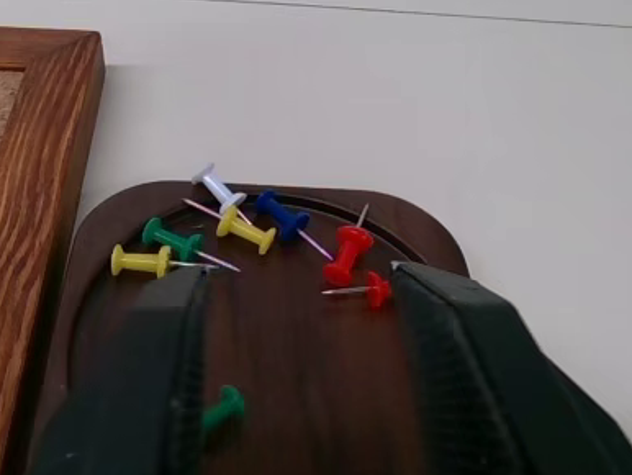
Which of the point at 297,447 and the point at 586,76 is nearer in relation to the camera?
the point at 297,447

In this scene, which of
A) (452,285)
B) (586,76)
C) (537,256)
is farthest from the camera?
(586,76)

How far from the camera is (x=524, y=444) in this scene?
0.206 feet

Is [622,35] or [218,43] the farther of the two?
[622,35]

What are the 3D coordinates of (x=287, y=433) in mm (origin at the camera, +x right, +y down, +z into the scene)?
(-6, 39, 129)

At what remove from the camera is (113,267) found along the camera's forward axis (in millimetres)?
140

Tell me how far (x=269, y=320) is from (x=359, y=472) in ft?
0.122

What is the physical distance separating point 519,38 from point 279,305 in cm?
15.8

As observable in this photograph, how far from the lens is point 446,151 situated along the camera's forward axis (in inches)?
7.98

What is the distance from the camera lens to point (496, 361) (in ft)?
0.232

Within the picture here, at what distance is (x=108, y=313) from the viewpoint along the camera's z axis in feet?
0.444

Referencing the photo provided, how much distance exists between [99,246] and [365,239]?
0.063 metres

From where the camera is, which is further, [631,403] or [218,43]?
[218,43]

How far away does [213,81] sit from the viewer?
20.5 centimetres

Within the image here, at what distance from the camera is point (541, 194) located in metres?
0.197

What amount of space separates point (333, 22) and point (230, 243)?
117 millimetres

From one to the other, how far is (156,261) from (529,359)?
0.092 meters

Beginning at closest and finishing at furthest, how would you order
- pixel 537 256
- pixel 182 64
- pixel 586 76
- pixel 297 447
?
pixel 297 447
pixel 537 256
pixel 182 64
pixel 586 76

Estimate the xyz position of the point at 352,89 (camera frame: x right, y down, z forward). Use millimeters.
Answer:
(12, -49, 215)

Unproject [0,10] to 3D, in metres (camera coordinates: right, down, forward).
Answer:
(-0.109, -0.079, 0.209)

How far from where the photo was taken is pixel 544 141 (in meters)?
0.212

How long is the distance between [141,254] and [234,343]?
0.096 ft

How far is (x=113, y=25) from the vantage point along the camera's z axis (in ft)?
0.702
